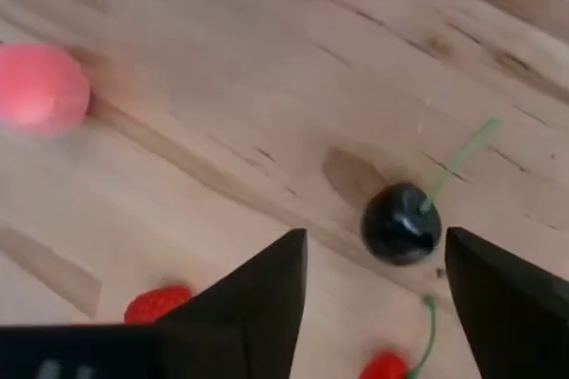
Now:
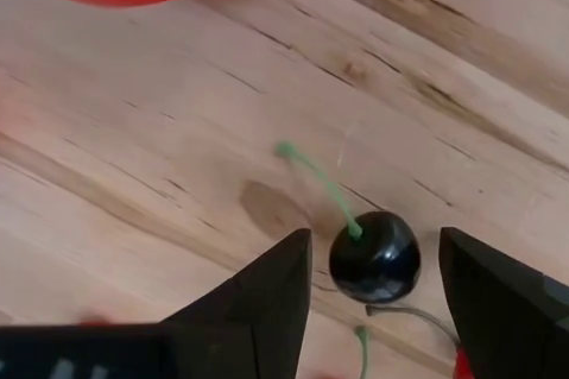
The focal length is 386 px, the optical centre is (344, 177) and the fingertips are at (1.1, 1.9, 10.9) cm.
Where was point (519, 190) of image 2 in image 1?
out of view
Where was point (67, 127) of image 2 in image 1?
[174, 102]
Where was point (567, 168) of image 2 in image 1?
out of view
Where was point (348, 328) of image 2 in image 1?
[417, 296]
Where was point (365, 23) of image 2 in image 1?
[452, 0]
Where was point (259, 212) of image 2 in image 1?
[339, 178]
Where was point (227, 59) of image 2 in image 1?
[323, 37]
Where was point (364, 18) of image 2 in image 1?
out of view
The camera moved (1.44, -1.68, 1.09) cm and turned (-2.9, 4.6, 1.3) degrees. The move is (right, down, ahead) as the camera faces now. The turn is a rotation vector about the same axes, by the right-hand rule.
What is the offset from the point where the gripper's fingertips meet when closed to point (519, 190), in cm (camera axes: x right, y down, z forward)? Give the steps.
In image 1: out of view, so can't triangulate
Depth by eye ≈ 10.2 cm
Right of the camera = (x − centre x) × depth / focal length = (519 − 344) × 10.2 / 386 = 4.6 cm
Down from the camera = (y − centre y) × depth / focal length = (190 − 177) × 10.2 / 386 = 0.3 cm
From the fingertips = (right, down, depth) − fingertips = (4.6, 0.3, 10.2) − (1.1, 1.9, 10.9) = (3.5, -1.6, -0.7) cm
Between the fingers? maybe
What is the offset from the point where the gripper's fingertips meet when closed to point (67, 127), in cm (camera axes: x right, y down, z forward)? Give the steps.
In image 1: (174, 102)
Lens distortion: small
Without the rotation = (174, 102) rotated by (2.9, -4.6, -1.3) degrees = (131, 82)
Disparity in x = 131 − 67 = 64 px
Pixels from centre = 131 − 344 = -213 px
Depth = (focal length × move right − pixels from centre × move ahead) / disparity = (386 × 1.44 − (-213) × 1.09) / 64 = (555.84 − (-232.17)) / 64 = 788.01 / 64 = 12.3 cm
Right of the camera ≈ -9.0 cm
Down from the camera ≈ -1.6 cm
From the fingertips = (right, down, depth) − fingertips = (-9.0, -1.6, 12.3) − (1.1, 1.9, 10.9) = (-10.1, -3.5, 1.4) cm
Between the fingers? no
